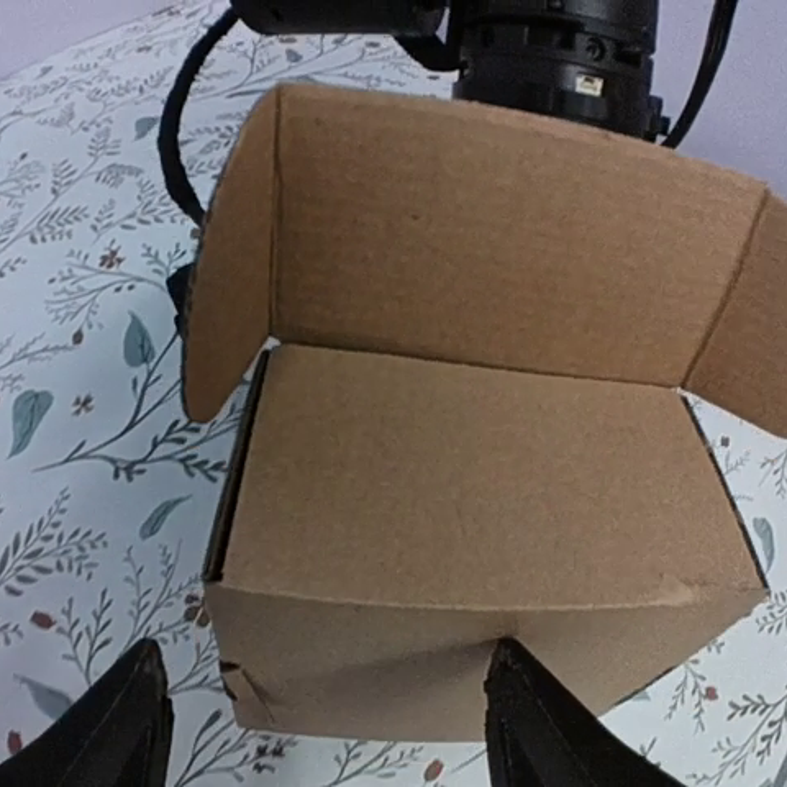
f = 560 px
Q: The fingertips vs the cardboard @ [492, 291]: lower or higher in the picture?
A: Lower
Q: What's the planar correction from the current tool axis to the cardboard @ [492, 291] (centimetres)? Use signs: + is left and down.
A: (-3.5, -5.7)
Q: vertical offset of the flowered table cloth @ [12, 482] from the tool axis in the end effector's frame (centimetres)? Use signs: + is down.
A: 3.7
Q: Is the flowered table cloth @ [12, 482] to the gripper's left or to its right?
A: left
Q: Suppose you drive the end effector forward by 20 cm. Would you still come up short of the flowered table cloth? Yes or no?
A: No
